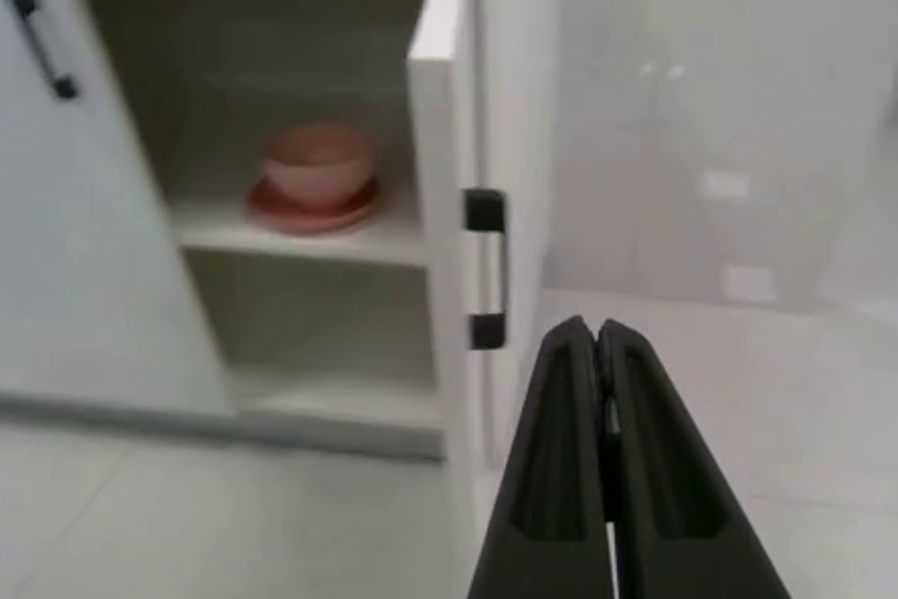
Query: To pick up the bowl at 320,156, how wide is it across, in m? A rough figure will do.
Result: 0.12 m
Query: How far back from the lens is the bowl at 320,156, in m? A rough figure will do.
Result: 0.82 m
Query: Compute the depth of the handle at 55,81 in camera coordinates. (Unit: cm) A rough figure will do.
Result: 63 cm
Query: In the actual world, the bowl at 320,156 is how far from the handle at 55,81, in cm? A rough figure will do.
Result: 27 cm
